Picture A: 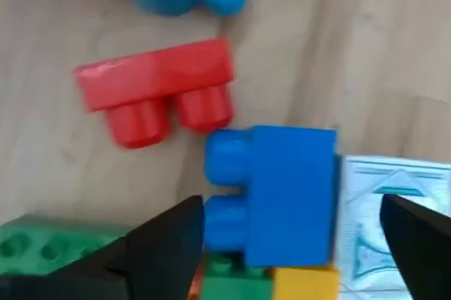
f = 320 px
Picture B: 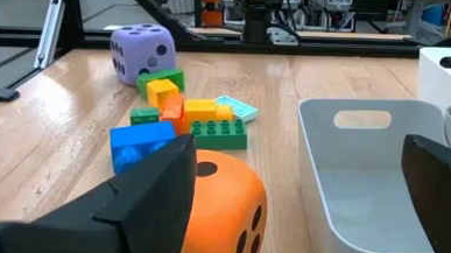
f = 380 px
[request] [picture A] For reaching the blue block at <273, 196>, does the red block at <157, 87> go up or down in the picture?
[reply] Down
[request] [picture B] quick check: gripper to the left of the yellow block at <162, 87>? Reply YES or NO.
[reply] NO
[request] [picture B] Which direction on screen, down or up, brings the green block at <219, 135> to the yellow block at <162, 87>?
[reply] Up
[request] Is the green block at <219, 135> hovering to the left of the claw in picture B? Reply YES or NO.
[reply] YES
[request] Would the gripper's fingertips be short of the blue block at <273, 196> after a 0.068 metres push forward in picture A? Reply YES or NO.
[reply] NO
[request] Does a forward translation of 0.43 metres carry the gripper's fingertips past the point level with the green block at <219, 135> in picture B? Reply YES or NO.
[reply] YES
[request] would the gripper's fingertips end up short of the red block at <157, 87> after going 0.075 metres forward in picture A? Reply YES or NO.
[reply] NO
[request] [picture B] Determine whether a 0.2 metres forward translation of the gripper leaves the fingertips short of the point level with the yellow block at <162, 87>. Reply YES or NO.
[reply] YES
